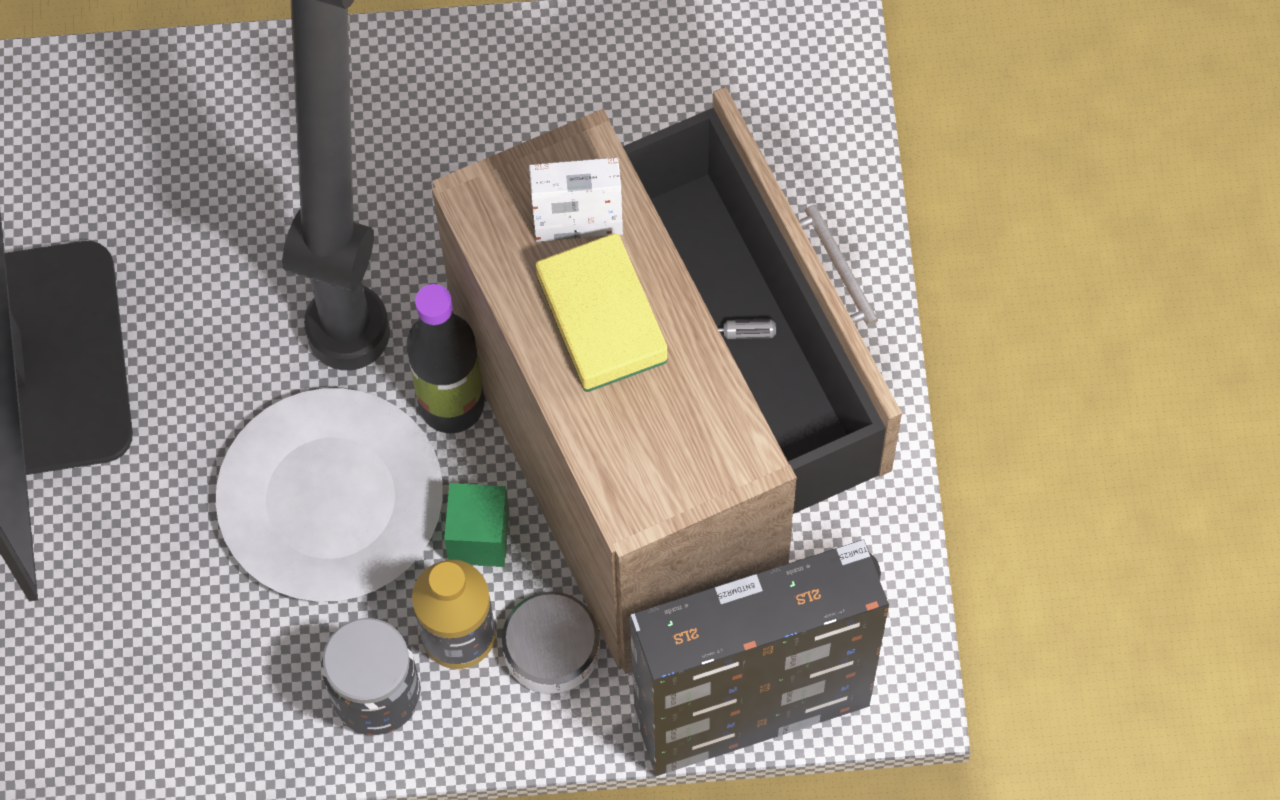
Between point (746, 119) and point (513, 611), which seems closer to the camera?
point (513, 611)

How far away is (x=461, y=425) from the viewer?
2880mm

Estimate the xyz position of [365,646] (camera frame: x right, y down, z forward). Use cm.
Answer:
(-23.2, 20.9, 270.9)

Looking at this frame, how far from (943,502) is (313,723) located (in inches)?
38.34

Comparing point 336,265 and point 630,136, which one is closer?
point 336,265

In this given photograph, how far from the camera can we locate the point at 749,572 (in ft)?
8.877

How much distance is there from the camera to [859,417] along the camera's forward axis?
8.646ft

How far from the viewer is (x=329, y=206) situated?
8.767 feet

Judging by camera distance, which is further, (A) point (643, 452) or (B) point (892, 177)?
(B) point (892, 177)

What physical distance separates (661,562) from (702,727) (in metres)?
0.179

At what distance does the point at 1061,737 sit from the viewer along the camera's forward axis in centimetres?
342.4

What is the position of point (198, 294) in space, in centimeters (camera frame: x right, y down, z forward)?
(-40.7, -9.7, 294.7)

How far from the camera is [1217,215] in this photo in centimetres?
365.1

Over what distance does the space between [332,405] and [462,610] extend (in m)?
0.286

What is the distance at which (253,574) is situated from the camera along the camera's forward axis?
2829 millimetres

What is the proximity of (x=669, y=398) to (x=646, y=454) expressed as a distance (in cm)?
5.1

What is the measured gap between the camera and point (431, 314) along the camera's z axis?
2685 millimetres
